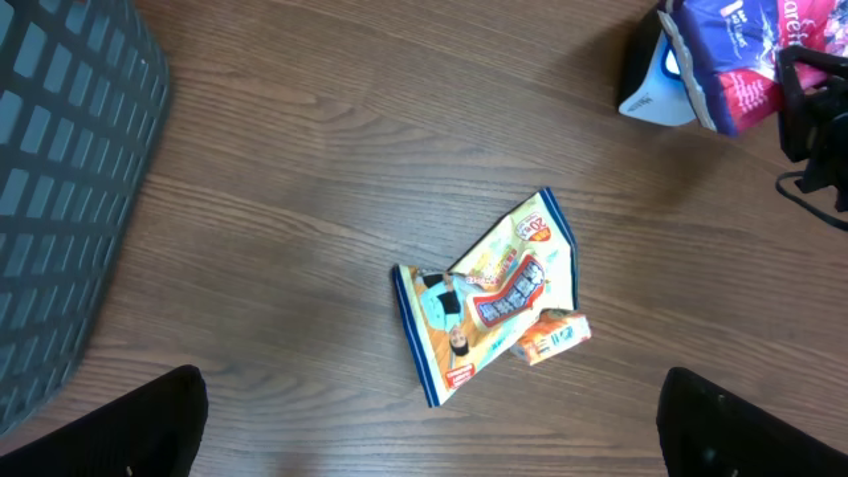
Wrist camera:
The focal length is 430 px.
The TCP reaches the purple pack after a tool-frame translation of 23.9 centimetres right, 7.0 centimetres up and 30.3 centimetres forward.
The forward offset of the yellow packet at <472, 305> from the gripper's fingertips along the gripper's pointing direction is 27.8 centimetres.
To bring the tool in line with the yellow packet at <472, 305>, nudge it right.
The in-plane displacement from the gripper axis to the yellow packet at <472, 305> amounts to 4.5 centimetres right and 17.0 centimetres down.
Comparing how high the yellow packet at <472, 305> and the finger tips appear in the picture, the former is higher.
